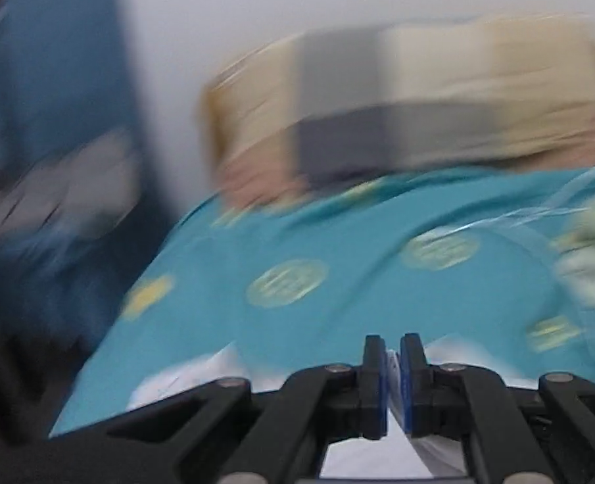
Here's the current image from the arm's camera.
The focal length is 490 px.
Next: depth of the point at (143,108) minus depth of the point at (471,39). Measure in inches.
About 14.9in
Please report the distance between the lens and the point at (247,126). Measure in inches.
About 32.0in
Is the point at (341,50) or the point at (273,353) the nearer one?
The point at (273,353)
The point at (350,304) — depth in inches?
About 19.3in
